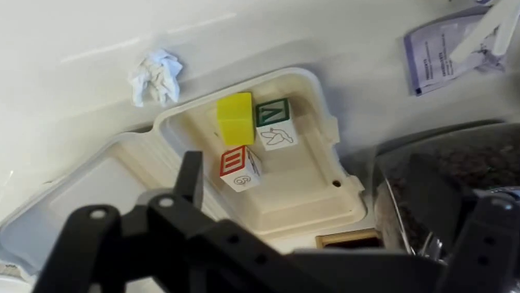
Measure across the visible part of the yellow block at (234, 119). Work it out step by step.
Real size ≈ 3.3 cm
Opposite edges: (217, 120), (254, 118)
Size in pixels = √((254 − 217)² + (120 − 118)²) = 37 px
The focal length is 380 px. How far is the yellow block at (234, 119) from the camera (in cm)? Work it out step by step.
Distance from the camera = focal length × real size / size in pixels = 380 × 3.3 / 37 = 33.9 cm
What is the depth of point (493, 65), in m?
0.31
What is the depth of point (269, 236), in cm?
45.3
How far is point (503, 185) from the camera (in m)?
0.28
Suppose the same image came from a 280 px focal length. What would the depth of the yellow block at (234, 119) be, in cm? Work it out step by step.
Distance from the camera = focal length × real size / size in pixels = 280 × 3.3 / 37 = 25.0 cm
